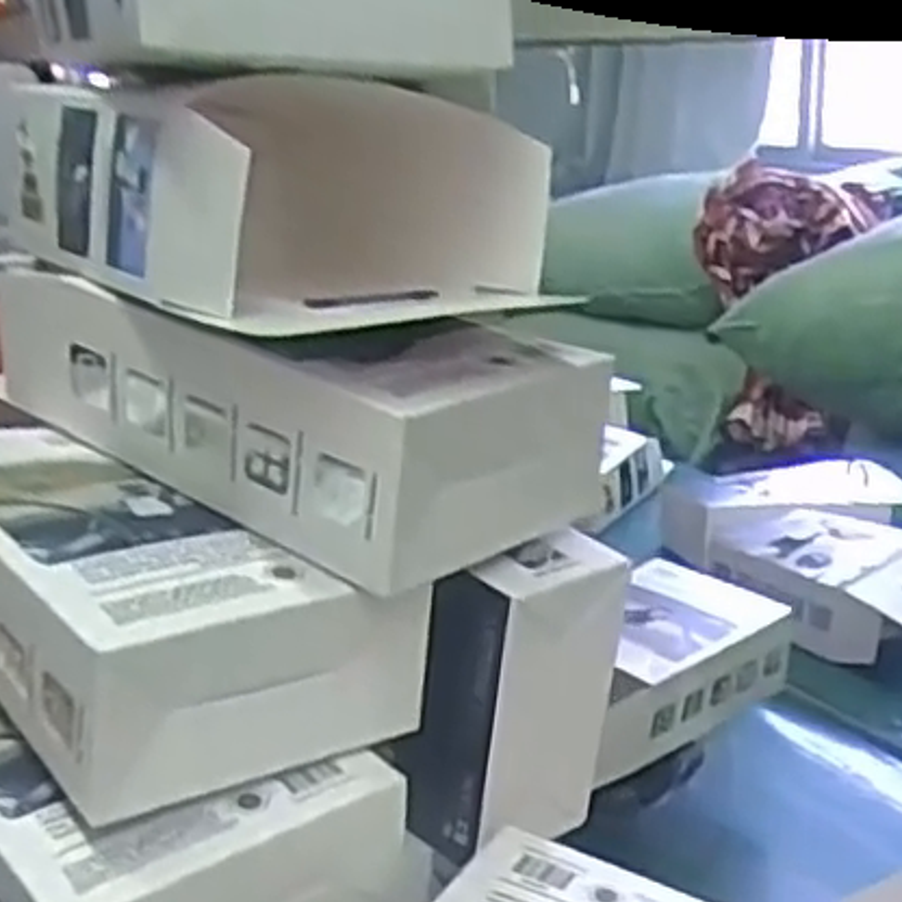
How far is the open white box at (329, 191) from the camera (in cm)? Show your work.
Edges: (15, 205), (550, 205)
Real size ≈ 21.2 cm
Size in pixels = 550 - 15 = 535 px
Focal length ≈ 1330 px
Depth = focal length × real size / size in pixels = 1330 × 21.2 / 535 = 52.7 cm
